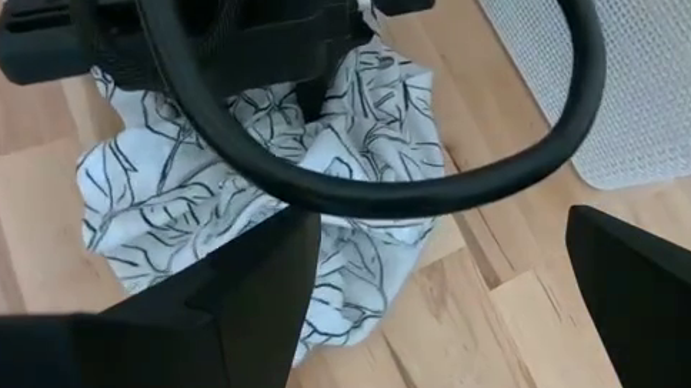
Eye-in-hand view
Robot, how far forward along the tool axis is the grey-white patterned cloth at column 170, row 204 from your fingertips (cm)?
Estimated 11 cm.
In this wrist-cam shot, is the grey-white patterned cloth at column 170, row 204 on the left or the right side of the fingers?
Easy: left.
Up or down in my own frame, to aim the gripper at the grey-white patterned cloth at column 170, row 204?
Go down.
